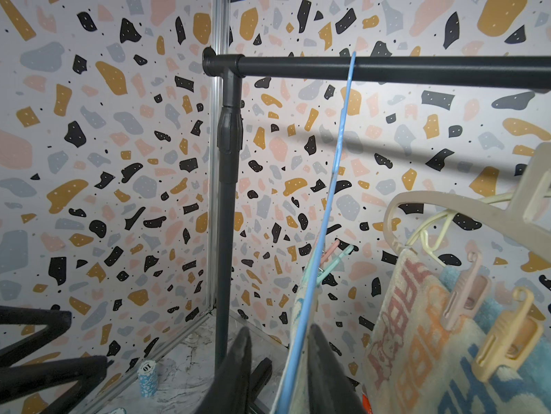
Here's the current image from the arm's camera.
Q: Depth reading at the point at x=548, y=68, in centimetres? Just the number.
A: 14.3
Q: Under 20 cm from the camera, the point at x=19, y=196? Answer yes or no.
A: No
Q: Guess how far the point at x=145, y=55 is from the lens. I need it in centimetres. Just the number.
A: 50.8
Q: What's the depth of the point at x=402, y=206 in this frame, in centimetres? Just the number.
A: 49.6
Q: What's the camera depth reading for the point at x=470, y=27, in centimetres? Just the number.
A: 38.7
